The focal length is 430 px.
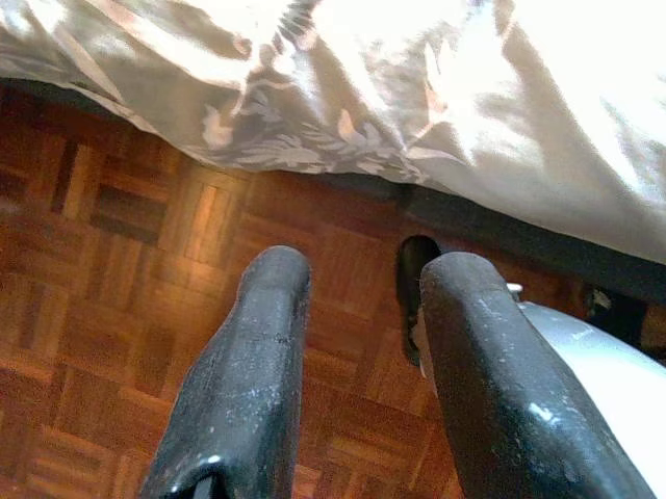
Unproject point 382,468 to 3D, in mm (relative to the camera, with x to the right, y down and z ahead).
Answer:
(84, 381, 721)

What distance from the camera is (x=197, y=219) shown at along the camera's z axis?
0.705 meters

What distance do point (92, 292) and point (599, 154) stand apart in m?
0.781

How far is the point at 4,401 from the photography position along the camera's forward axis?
779 millimetres

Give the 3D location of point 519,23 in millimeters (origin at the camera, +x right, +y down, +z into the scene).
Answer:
(94, -114, 209)

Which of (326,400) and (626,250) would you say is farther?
(326,400)

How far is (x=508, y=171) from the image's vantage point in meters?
0.247

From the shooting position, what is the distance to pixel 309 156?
1.018ft

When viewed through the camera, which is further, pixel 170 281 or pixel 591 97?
pixel 170 281

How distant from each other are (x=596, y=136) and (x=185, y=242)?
631 millimetres

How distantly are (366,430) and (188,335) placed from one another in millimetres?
349

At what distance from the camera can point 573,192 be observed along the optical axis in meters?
0.244

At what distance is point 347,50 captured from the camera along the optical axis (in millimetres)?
226

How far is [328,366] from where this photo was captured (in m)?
0.712

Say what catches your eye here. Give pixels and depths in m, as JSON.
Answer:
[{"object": "parquet floor", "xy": [124, 239], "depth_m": 0.722}]

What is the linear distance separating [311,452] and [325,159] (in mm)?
601

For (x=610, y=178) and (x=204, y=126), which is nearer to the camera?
(x=610, y=178)

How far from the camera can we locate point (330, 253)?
686 millimetres
